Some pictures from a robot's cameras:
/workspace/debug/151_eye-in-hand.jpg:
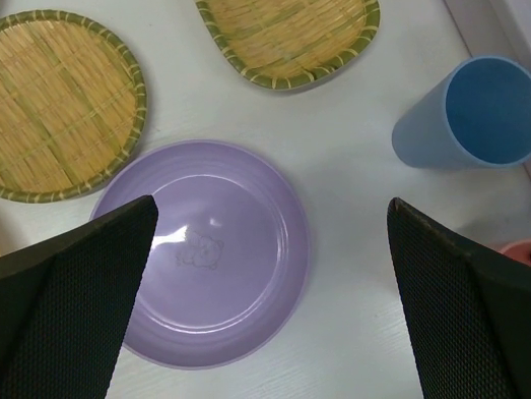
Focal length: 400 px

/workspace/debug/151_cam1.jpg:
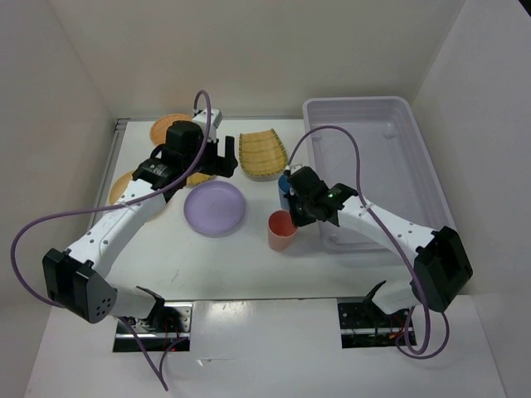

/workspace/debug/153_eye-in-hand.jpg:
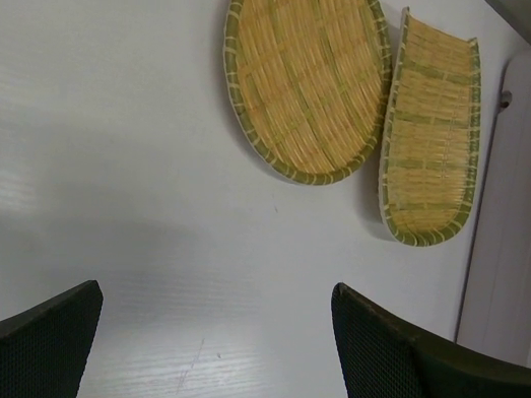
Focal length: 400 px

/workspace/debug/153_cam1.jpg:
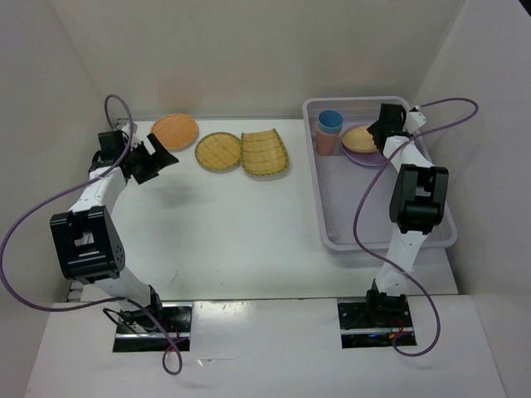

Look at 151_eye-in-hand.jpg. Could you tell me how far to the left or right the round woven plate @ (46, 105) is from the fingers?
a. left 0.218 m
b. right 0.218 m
a
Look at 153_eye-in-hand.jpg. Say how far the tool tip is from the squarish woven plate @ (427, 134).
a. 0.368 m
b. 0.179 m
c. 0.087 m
a
